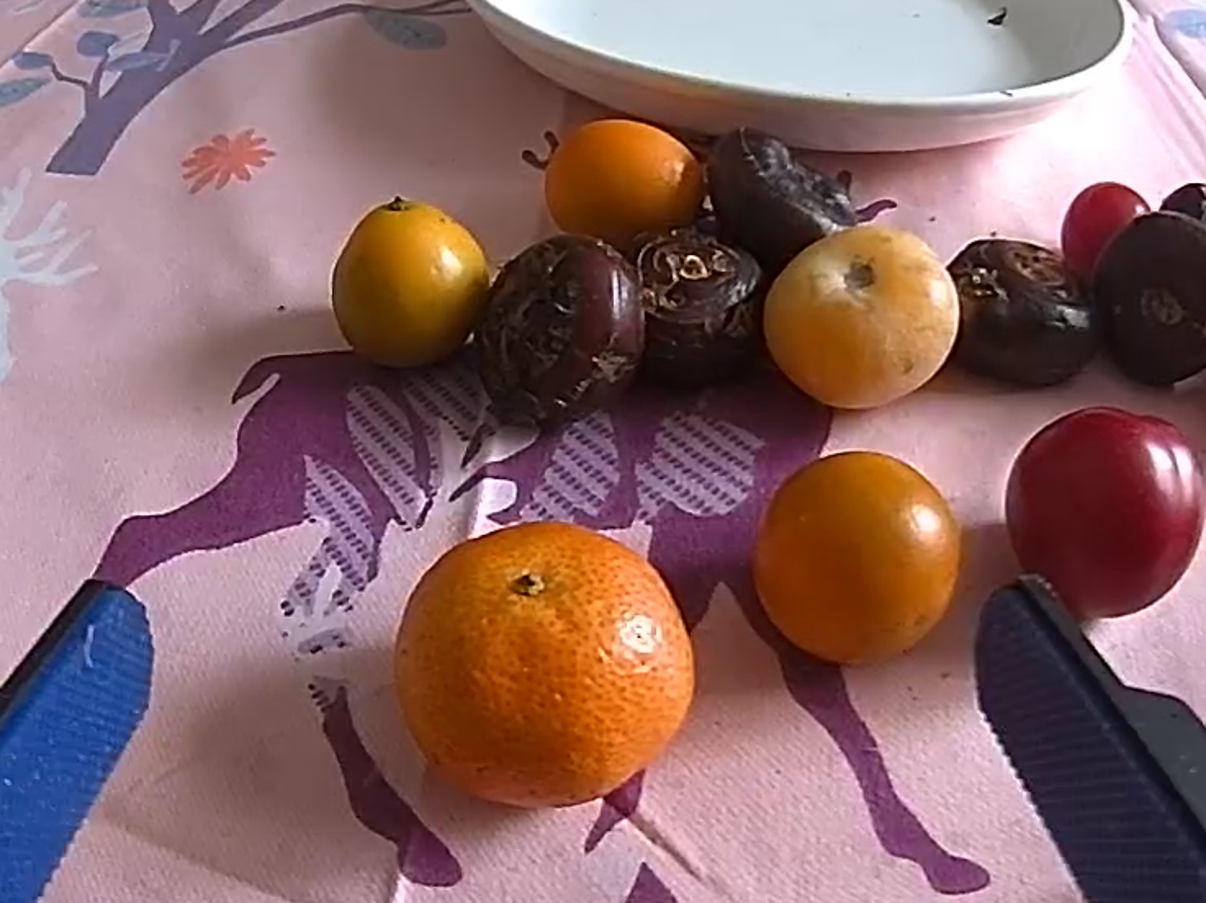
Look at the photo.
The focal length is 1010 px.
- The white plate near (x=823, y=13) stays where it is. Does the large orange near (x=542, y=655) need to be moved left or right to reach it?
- right
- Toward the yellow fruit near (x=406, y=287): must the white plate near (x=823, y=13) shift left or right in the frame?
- left
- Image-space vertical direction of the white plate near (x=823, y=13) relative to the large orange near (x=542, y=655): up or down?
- up
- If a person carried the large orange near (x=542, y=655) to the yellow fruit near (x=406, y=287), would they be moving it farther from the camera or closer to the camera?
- farther
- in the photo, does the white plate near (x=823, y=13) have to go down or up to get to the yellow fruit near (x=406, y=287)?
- down
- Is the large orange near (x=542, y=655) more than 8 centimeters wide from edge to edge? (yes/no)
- no
